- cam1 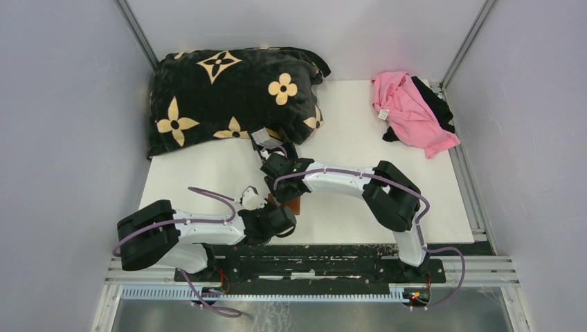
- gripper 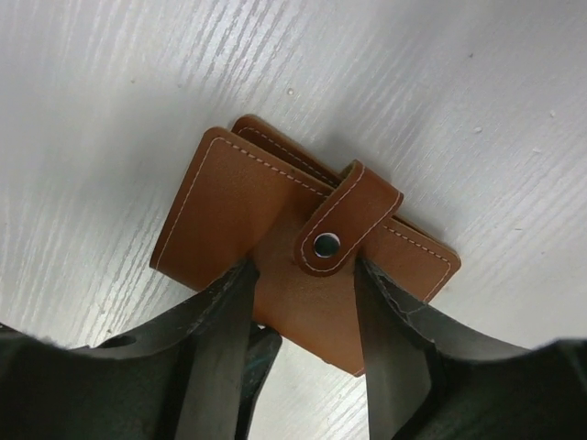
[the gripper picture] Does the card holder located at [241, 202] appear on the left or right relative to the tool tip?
left
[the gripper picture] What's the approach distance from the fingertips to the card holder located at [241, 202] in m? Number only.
0.012
